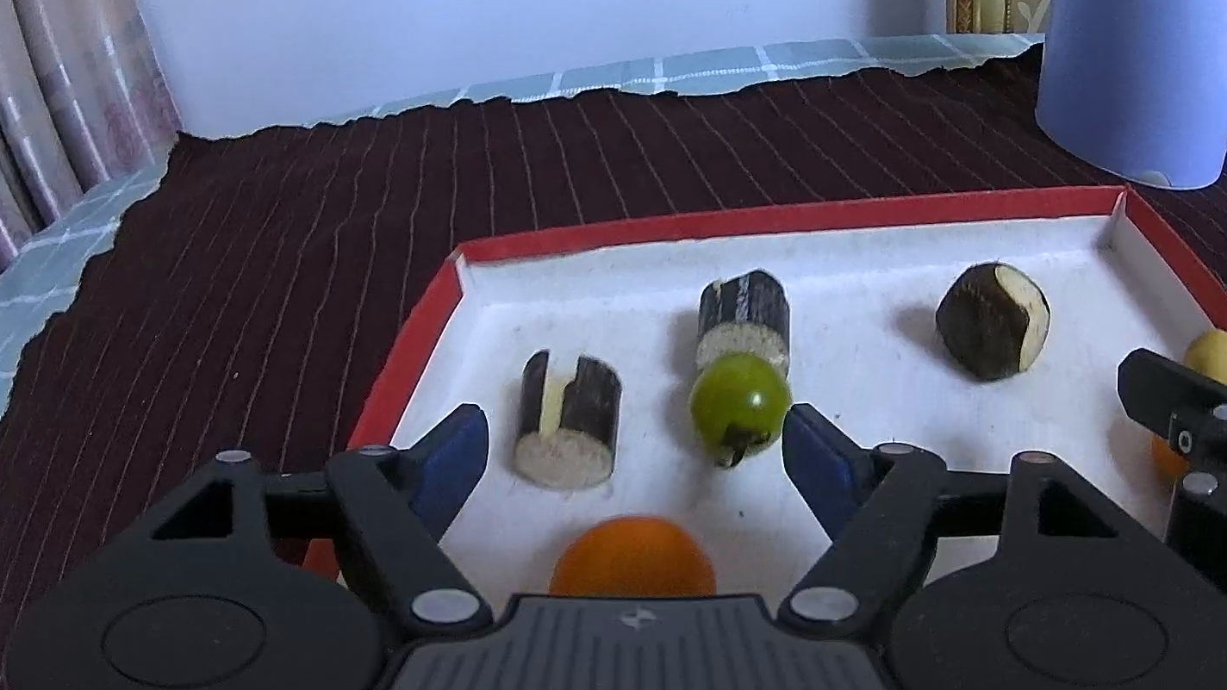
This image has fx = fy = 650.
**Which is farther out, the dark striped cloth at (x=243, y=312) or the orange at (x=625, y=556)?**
The dark striped cloth.

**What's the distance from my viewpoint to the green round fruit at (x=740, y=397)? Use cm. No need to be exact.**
19cm.

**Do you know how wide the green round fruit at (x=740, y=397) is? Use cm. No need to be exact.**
3cm.

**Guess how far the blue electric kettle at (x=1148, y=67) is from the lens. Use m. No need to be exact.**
0.27m.

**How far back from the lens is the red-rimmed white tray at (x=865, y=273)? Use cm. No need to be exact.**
26cm.

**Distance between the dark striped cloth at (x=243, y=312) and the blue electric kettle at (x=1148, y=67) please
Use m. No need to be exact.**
0.54m.

